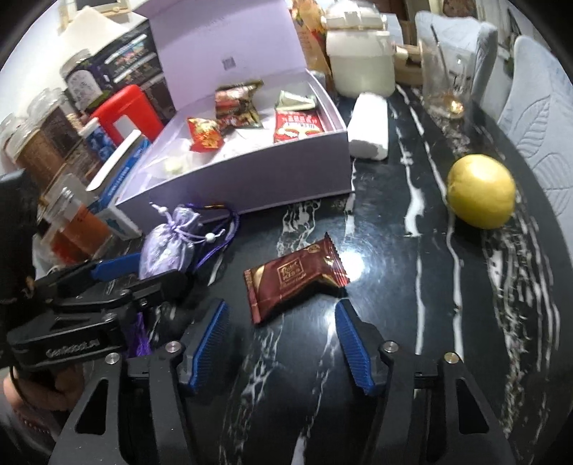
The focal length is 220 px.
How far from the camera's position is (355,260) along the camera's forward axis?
0.143 metres

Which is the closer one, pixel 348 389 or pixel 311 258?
pixel 348 389

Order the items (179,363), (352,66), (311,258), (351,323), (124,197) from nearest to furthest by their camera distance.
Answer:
(179,363) < (351,323) < (311,258) < (124,197) < (352,66)

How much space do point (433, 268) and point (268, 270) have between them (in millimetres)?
113

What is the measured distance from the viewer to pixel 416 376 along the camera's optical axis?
0.200 feet

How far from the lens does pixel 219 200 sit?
17.8 cm

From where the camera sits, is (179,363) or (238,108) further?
(238,108)

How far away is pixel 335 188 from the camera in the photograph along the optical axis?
17.0 centimetres

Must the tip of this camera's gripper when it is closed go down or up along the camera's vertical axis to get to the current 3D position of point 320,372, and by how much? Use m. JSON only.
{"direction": "down", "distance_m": 0.038}

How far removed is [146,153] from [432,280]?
0.317 meters

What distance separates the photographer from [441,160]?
0.168 metres

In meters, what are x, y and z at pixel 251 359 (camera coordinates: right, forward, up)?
(-0.019, 0.125, -0.073)

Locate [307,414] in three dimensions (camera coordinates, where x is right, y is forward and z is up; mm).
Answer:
(14, 98, -98)

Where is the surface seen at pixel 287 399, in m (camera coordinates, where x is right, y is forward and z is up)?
(0.003, 0.106, -0.091)

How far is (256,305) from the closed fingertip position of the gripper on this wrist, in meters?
0.019

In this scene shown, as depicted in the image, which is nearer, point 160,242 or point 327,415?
point 327,415

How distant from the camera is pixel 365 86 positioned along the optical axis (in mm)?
230

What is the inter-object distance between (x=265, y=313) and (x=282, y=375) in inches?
1.59

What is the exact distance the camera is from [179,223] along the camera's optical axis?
0.520 ft

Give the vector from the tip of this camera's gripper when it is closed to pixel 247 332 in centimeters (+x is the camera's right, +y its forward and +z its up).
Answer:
(-2.4, 0.6, -2.2)

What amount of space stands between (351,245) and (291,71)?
0.278 metres

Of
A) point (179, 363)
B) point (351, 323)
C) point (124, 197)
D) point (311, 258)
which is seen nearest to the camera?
point (179, 363)

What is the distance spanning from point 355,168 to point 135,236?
25.4 cm

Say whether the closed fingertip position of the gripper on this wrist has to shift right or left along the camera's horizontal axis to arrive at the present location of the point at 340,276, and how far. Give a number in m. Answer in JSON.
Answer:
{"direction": "right", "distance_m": 0.033}

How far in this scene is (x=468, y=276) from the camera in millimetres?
110

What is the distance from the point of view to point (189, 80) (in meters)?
0.257

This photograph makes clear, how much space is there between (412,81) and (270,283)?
1.388 feet
